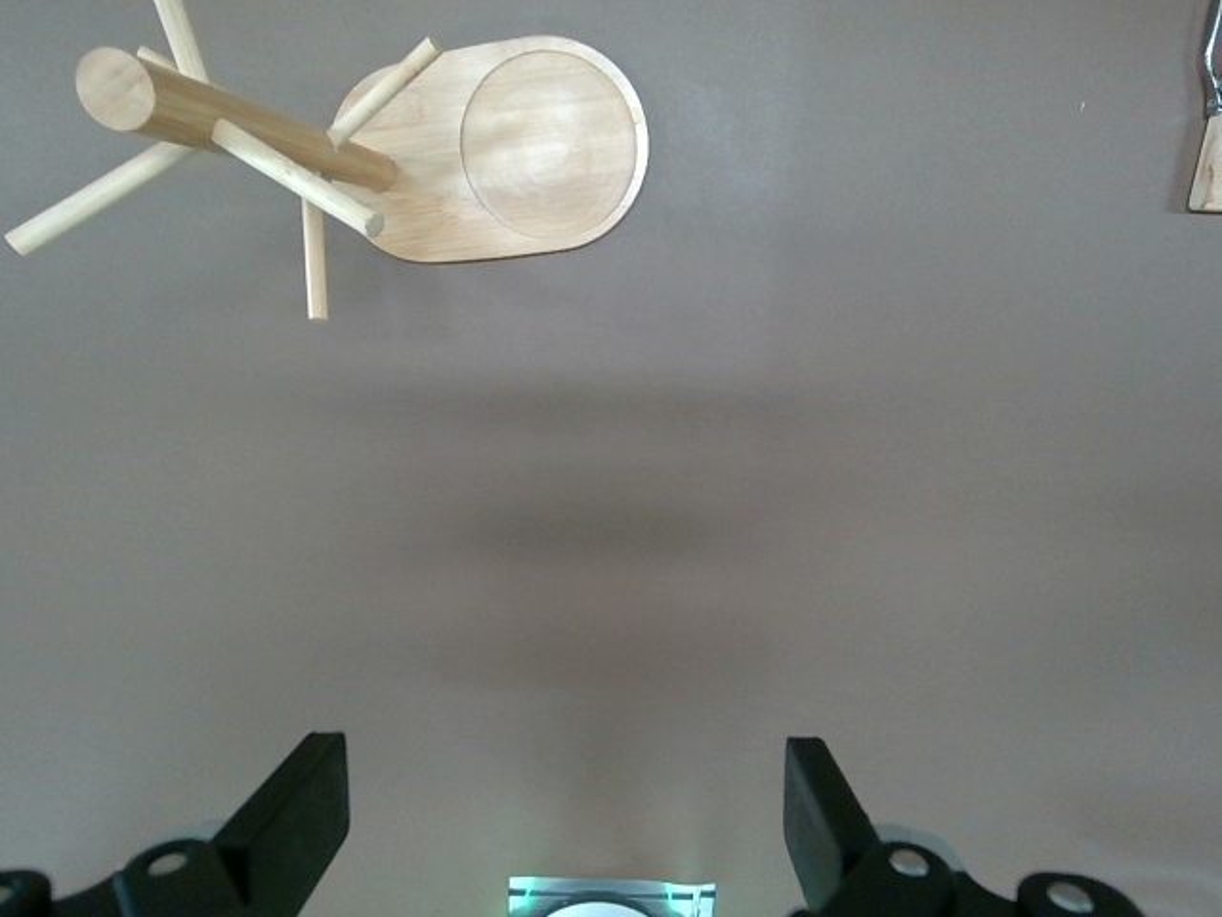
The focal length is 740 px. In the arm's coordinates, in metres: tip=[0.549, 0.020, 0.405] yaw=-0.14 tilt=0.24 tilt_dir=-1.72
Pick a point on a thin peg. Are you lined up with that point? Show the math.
Thin peg: at (231, 138)
Spot straight below the gripper: (602, 374)
Error right in the image ≈ -0.132 m
Error up in the image ≈ 0.143 m
Image right, in the arm's axes = (cos(yaw), sin(yaw)) = (cos(-0.14), sin(-0.14)) = (0.990, -0.140)
Image up, in the arm's axes = (-sin(yaw), cos(yaw)) = (0.140, 0.990)
Move = error right · image right + error up · image up = -0.132 · (0.990, -0.140) + 0.143 · (0.140, 0.990) = (-0.111, 0.160) m
Goal = tip + move = (0.549, 0.020) + (-0.111, 0.160) = (0.438, 0.180) m
Length of the move = √((-0.111)² + 0.160²) = 0.195 m
Lined up (within 0.02 m)? 0.195 ≥ 0.02, so no
